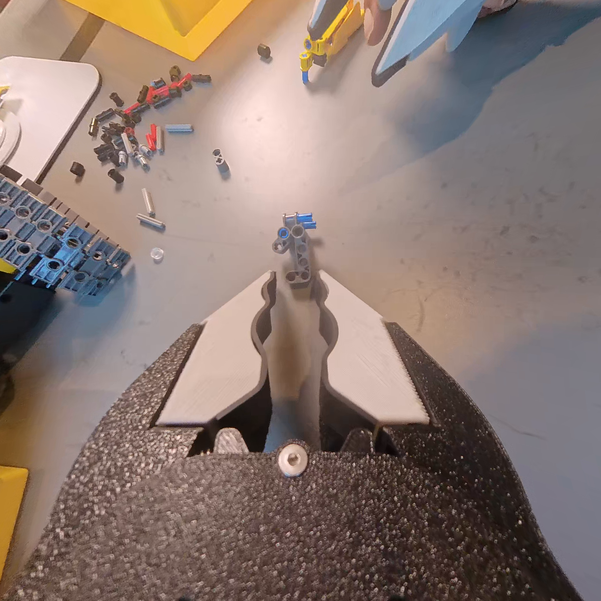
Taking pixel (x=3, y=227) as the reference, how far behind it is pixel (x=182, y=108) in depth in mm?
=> 77 mm
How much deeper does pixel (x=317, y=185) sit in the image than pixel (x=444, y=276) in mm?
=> 30 mm
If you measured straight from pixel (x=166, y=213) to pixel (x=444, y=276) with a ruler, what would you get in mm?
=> 195 mm
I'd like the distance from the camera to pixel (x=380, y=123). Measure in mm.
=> 176 mm
